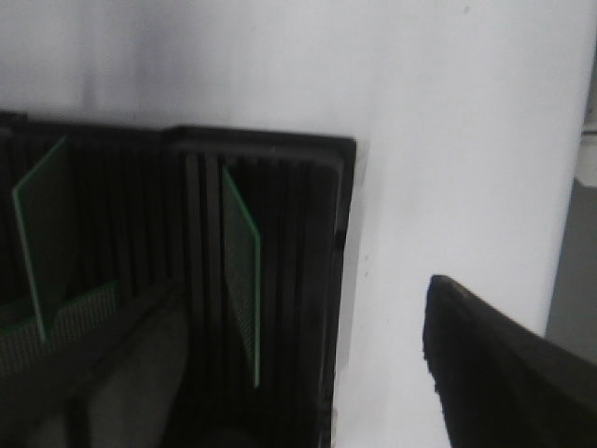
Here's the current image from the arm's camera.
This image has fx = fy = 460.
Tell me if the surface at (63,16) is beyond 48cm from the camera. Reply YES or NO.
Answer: NO
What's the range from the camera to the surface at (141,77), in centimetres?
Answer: Looks like 23.6cm.
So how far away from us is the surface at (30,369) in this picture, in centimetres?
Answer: Looks like 7.3cm.
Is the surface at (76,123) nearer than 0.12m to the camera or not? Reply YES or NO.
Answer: NO
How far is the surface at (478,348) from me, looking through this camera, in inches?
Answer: It's roughly 3.4in from the lens.
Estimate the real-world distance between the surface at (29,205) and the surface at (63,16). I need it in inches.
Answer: Roughly 4.5in.
